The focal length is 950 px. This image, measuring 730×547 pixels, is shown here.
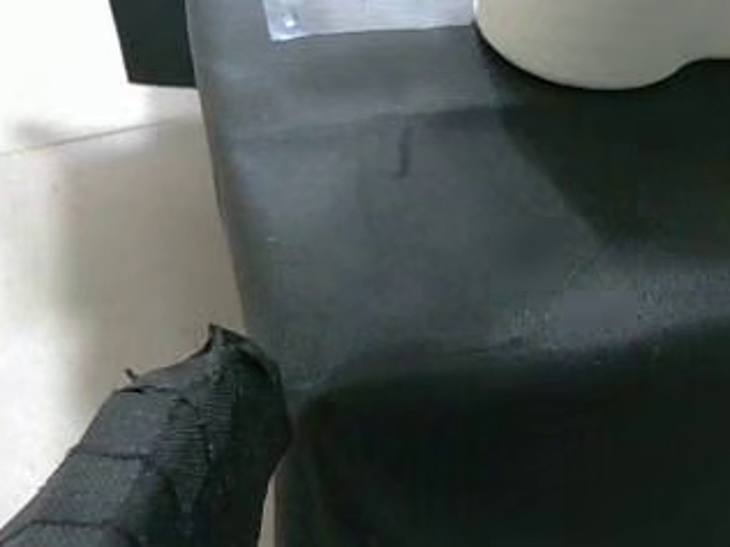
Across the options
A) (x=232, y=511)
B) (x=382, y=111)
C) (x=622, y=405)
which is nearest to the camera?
(x=232, y=511)

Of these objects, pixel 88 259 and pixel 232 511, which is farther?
pixel 88 259

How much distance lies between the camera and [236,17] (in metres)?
0.23

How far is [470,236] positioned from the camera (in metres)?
0.17

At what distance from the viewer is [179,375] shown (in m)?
0.09

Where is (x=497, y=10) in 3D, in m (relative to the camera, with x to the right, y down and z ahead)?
(0.030, -0.060, 0.209)

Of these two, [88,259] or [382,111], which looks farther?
[88,259]

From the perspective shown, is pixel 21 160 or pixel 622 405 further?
pixel 21 160

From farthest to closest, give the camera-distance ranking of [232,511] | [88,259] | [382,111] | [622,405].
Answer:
[88,259] → [382,111] → [622,405] → [232,511]

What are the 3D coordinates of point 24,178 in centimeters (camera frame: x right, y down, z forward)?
(-36.5, -10.4, 106.8)

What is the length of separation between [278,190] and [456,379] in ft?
0.18

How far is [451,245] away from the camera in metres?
0.17

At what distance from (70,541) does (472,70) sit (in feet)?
0.54

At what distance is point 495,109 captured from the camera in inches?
7.95

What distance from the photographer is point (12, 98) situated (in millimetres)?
1149

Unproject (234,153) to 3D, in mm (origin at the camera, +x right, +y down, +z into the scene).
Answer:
(-26, -24, 194)

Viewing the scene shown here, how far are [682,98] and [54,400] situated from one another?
2.597ft

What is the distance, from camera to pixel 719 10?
0.20 metres

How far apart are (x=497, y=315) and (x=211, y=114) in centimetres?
8.4

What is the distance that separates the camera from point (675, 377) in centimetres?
15.9

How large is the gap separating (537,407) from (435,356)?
0.065 feet

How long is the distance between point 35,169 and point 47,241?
0.354 ft

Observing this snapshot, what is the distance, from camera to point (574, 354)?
0.509ft
